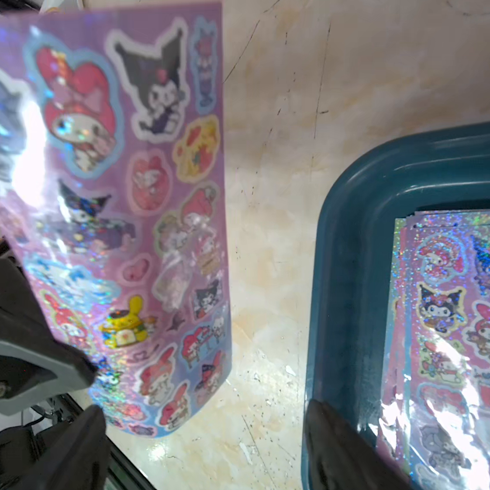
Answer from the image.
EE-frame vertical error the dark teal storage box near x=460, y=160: 5.7 cm up
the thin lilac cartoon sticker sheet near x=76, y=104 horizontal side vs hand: left
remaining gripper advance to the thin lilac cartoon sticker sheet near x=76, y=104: 1.2 cm
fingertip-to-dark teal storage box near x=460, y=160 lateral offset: 14.0 cm to the right
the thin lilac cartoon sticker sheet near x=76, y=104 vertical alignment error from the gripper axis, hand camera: 8.6 cm up
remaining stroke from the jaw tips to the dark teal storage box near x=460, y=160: 10.5 cm
